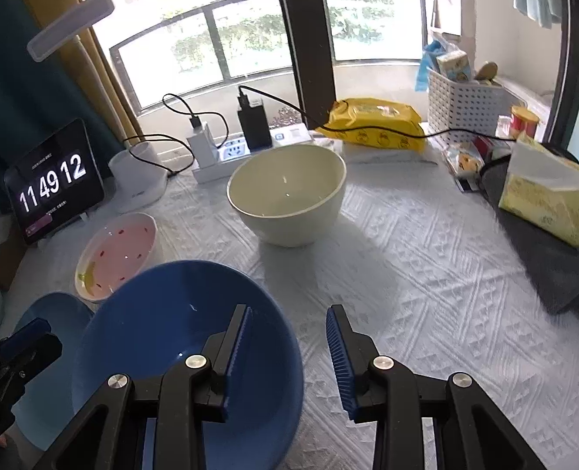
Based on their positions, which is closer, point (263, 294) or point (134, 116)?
point (263, 294)

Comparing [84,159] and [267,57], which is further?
[267,57]

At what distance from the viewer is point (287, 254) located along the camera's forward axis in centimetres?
27.5

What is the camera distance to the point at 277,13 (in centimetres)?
132.7

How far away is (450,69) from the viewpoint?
10.26 inches

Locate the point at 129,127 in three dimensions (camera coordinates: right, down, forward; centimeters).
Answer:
(-29.7, -20.2, 40.6)

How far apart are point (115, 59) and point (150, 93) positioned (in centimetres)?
41.9

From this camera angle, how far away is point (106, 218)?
0.386 m

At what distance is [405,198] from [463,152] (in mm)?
121

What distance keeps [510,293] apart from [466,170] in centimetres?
16.8

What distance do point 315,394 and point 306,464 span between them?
57 mm

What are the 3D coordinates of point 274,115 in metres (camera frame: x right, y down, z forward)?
(-0.101, -0.793, 1.648)

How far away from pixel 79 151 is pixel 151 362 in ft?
1.380

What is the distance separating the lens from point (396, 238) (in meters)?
0.261

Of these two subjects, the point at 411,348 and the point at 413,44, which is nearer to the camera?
the point at 411,348

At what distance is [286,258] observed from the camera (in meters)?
0.272

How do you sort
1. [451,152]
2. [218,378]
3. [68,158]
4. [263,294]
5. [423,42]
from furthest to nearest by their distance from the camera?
[423,42], [68,158], [451,152], [263,294], [218,378]

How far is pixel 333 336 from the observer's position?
0.103 metres

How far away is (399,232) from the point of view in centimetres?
26.5

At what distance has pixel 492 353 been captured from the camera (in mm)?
159

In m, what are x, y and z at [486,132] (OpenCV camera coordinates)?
(0.295, -0.156, 0.300)

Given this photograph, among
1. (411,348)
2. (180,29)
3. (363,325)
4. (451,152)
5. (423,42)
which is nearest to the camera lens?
(411,348)

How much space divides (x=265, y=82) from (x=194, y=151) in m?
1.618
